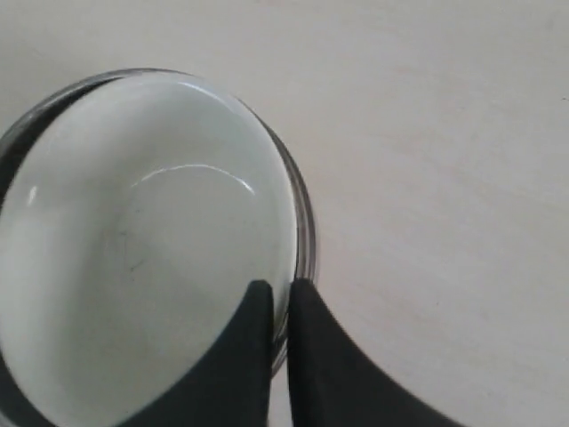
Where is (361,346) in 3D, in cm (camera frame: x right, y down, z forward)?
(3.7, 7.1, 20.7)

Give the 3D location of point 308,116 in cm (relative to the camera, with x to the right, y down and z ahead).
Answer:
(1.4, -4.3, 24.0)

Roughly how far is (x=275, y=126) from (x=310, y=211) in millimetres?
52

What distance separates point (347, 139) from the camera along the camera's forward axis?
9.16 inches

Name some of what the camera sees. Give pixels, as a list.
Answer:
- white bowl [134,250]

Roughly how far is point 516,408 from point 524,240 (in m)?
0.073

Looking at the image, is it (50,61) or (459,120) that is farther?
(50,61)

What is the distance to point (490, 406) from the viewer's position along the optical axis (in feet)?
0.626

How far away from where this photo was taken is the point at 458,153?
220mm

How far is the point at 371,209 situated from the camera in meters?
0.221

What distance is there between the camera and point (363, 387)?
0.069 m

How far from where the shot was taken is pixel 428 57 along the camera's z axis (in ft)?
0.772

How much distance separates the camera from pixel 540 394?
0.188 meters

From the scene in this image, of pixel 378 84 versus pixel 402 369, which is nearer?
pixel 402 369

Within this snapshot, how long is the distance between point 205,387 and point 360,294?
153mm

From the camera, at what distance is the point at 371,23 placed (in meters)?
0.247

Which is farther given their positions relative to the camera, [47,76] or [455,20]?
[47,76]

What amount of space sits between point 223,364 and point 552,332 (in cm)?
17.6
